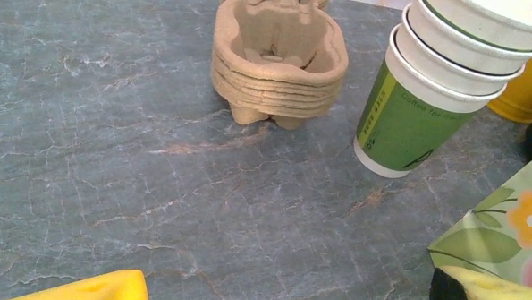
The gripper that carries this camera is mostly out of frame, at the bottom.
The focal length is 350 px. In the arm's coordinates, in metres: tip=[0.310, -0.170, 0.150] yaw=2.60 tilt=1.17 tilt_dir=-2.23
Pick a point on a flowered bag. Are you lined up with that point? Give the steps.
Flowered bag: at (515, 236)
Where the gripper would land, going straight down: below the picture
Error right in the picture: about 0.148 m
Error up in the picture: about 0.059 m
Picture right, in the arm's axes = (cos(yaw), sin(yaw)) = (cos(2.60), sin(2.60)) = (-0.857, 0.516)
Picture up, in the arm's axes = (-sin(yaw), cos(yaw)) = (-0.516, -0.857)
Move = error right * picture right + error up * picture up = 0.148 * (-0.857, 0.516) + 0.059 * (-0.516, -0.857) = (-0.157, 0.026) m
Goal = tip + move = (0.310, -0.170) + (-0.157, 0.026) = (0.153, -0.144) m
Distance to move = sqrt((-0.157)^2 + 0.026^2) = 0.159 m
Lined up (within 0.02 m)? 0.159 >= 0.02, so no
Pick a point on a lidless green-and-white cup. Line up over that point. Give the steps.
Lidless green-and-white cup: at (412, 115)
Where the gripper would land, going straight down: below the picture
Error right in the picture: about 0.108 m
Error up in the picture: about 0.150 m
Picture right, in the arm's axes = (cos(yaw), sin(yaw)) = (cos(2.60), sin(2.60)) = (-0.857, 0.516)
Picture up, in the arm's axes = (-sin(yaw), cos(yaw)) = (-0.516, -0.857)
Move = error right * picture right + error up * picture up = 0.108 * (-0.857, 0.516) + 0.150 * (-0.516, -0.857) = (-0.170, -0.073) m
Goal = tip + move = (0.310, -0.170) + (-0.170, -0.073) = (0.140, -0.243) m
Distance to move = sqrt((-0.170)^2 + (-0.073)^2) = 0.185 m
Lined up before moving (within 0.02 m)? 0.185 >= 0.02, so no
